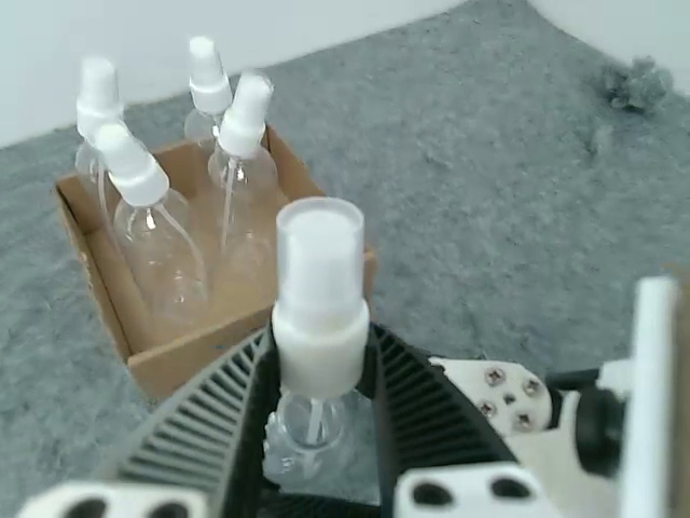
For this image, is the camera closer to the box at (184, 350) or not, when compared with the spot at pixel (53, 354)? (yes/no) Yes
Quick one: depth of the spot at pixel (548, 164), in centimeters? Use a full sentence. The estimated depth of the spot at pixel (548, 164) from the camera is 46.2 cm.
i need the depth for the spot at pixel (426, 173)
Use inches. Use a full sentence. From the lens, the spot at pixel (426, 173) is about 17.3 in away.
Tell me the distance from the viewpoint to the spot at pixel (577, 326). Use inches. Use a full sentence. The spot at pixel (577, 326) appears at a camera distance of 13.7 in.
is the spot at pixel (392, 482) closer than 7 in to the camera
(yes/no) Yes
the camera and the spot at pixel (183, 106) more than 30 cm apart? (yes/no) Yes
